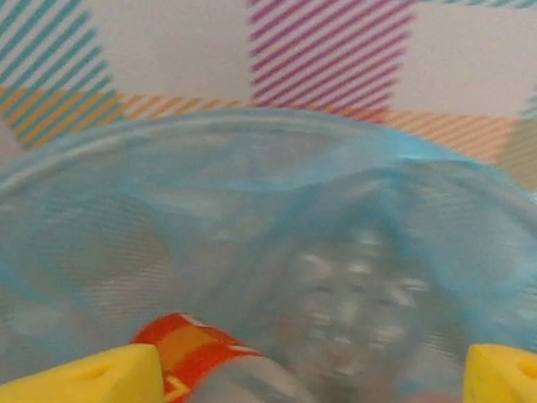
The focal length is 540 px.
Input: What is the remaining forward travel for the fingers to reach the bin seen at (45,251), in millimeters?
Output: 87 millimetres
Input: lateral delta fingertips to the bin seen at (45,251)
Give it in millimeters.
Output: 93 millimetres left
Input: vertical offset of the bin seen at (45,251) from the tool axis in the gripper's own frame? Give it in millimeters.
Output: 35 millimetres down
